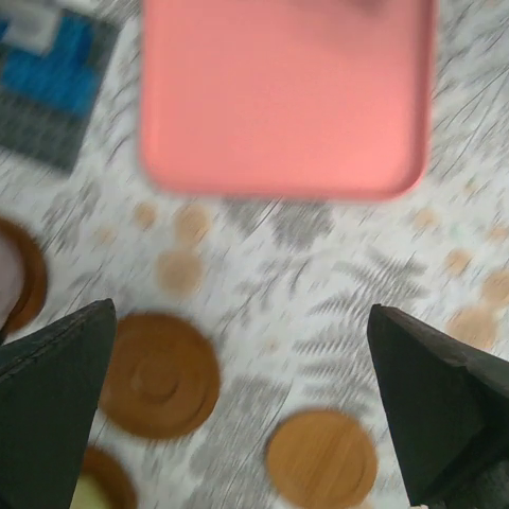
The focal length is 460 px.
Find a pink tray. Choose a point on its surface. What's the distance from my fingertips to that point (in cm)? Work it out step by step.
Where the fingertips would meet: pixel (240, 317), depth ≈ 14.9 cm
Pink tray: pixel (286, 82), depth ≈ 35.5 cm
Ahead = object depth − fingertip depth = 35.5 − 14.9 = 20.6 cm
Right of the fingertips ≈ 3.3 cm
Down from the fingertips ≈ -15.7 cm
Distance = √(ahead² + right² + down²) = √(20.6² + 3.3² + (-15.7)²) = 26.1 cm
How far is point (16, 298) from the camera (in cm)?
36.5
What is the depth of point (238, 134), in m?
0.360
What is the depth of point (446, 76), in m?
0.349
